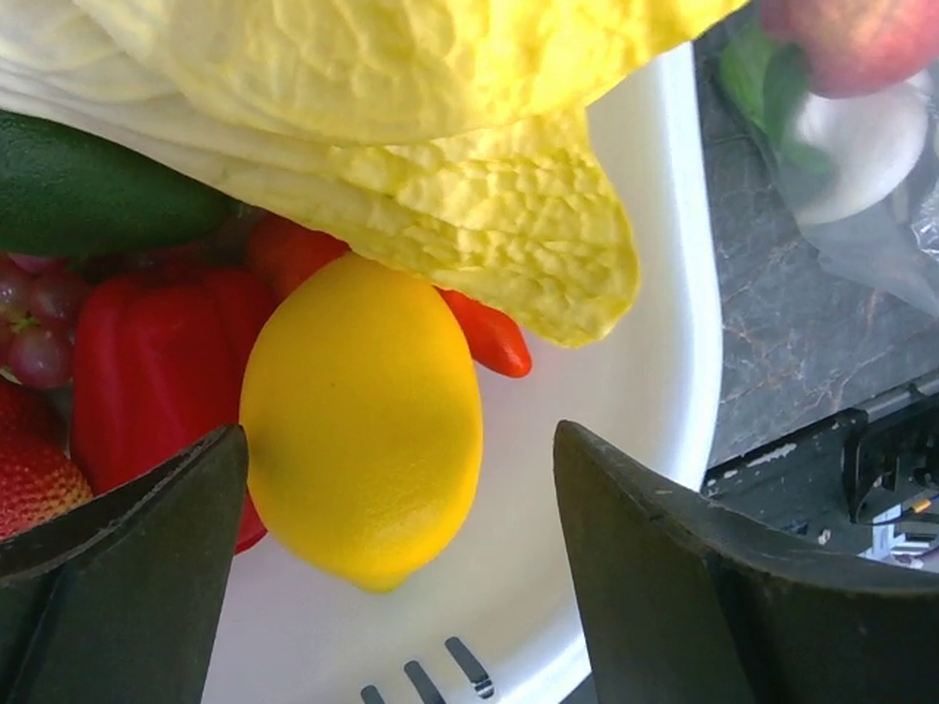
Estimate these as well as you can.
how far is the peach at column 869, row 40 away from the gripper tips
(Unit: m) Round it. 0.23
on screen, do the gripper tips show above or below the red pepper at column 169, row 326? below
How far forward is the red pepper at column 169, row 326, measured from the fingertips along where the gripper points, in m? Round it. 0.03
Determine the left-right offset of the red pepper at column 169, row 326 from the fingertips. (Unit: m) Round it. left by 0.06
